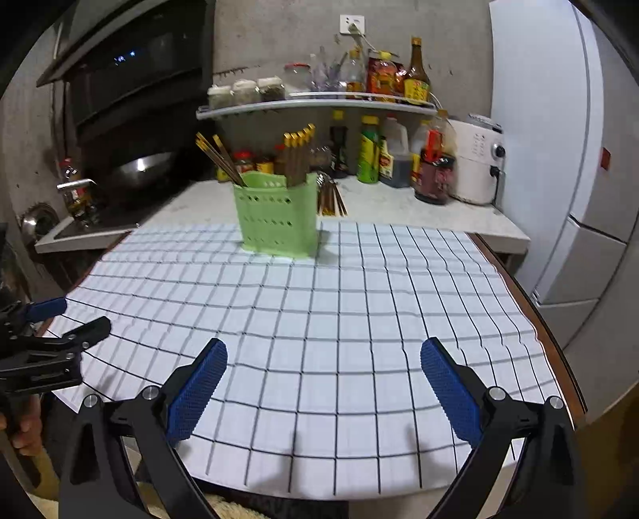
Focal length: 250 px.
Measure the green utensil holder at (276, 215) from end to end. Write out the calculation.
True size ≈ 14.1 cm
Endpoints: (237, 214), (316, 214)
Apparent size = 316 - 237 = 79 px
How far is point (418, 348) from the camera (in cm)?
27.7
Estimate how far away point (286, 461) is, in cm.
17.6
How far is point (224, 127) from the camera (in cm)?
76.7
